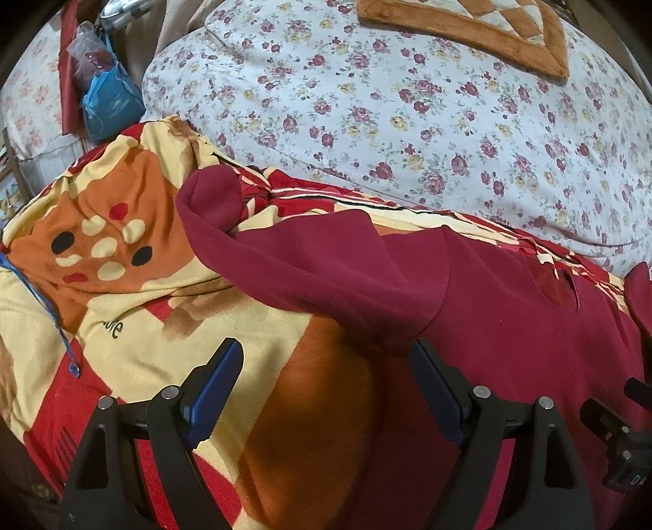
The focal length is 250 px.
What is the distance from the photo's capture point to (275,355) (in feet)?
0.52

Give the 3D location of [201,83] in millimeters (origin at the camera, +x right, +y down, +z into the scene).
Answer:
(-255, -389, 356)

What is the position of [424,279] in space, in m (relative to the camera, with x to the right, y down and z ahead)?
(0.081, 0.005, 0.196)

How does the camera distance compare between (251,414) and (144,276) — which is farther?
(144,276)

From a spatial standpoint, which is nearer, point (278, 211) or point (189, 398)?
point (189, 398)

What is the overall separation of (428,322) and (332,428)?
0.289ft

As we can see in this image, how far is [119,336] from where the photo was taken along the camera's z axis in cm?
16.7

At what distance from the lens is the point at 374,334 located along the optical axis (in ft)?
0.46

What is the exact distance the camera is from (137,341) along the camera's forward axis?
16.6 cm

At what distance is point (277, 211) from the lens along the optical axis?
295mm

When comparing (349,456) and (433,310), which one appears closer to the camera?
(349,456)

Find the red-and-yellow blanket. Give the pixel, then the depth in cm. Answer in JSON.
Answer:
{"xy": [135, 285], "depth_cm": 18.6}

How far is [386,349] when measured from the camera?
0.14 m

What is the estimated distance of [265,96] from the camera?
34.1 cm

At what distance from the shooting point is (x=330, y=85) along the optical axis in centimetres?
32.3

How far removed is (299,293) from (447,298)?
113 mm

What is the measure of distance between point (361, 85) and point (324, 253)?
313mm

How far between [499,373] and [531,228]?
288 mm

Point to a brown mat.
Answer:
(468, 29)
